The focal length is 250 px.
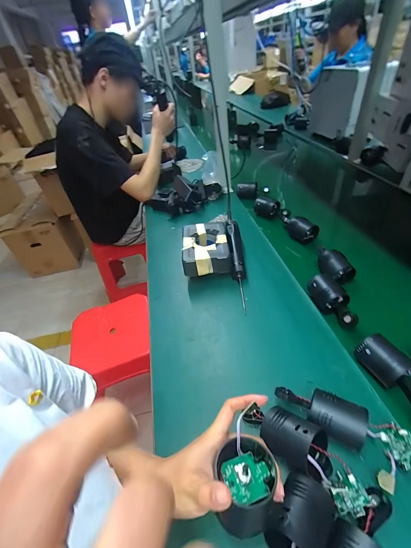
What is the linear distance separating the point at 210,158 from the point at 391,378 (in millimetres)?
912

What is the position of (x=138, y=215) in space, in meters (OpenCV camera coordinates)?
(-0.319, -0.277, 1.189)

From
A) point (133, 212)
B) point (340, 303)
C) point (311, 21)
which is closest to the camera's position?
point (340, 303)

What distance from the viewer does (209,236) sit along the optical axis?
2.128ft

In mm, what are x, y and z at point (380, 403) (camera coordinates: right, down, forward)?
(260, 193, 374)

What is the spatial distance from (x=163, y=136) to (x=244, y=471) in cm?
115.7

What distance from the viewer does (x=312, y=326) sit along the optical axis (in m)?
0.480

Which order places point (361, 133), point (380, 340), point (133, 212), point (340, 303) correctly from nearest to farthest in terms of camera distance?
point (380, 340) → point (340, 303) → point (361, 133) → point (133, 212)

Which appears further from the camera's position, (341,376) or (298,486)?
(341,376)

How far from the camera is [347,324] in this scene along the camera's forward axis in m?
0.464

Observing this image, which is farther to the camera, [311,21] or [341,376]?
[311,21]

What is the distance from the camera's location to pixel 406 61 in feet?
2.568

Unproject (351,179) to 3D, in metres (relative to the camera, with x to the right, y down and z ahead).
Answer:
(0.683, -0.439, 1.171)

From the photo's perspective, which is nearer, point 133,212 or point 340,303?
point 340,303

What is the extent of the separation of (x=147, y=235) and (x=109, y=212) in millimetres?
613

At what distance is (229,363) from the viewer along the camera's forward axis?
45.8 centimetres

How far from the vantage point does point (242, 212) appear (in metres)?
0.832

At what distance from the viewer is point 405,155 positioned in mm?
873

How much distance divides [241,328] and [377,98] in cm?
105.2

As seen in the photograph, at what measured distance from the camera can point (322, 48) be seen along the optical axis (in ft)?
6.202

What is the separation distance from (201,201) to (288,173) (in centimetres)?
123.5

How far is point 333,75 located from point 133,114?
3.253 feet

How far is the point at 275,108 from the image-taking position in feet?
7.732
